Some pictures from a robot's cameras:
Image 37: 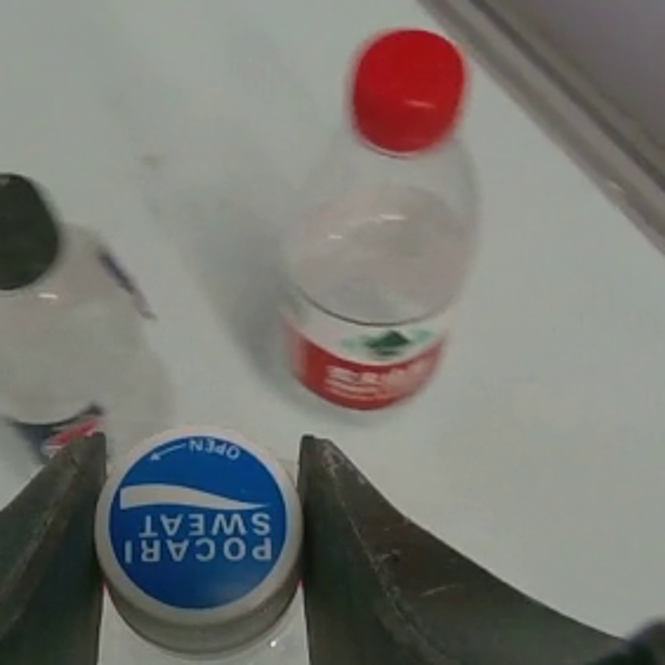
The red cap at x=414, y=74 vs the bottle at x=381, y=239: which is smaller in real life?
The red cap

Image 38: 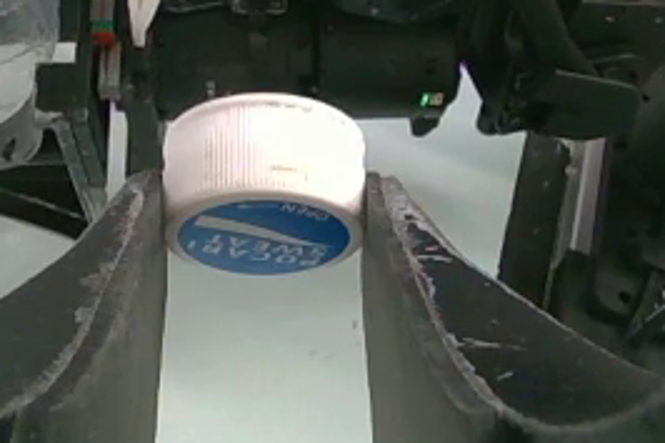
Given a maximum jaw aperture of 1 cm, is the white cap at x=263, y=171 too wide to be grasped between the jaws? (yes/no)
Yes

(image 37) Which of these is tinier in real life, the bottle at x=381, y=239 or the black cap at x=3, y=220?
The black cap

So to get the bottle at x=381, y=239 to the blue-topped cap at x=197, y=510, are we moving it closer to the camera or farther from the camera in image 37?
Closer

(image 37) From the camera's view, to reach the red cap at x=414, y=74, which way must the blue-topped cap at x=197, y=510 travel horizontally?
Right

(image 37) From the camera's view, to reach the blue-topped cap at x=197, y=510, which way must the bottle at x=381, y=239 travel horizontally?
Left

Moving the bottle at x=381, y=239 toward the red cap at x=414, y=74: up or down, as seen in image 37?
Up

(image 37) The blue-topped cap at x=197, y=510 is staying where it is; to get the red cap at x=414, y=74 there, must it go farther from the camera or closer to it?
Closer

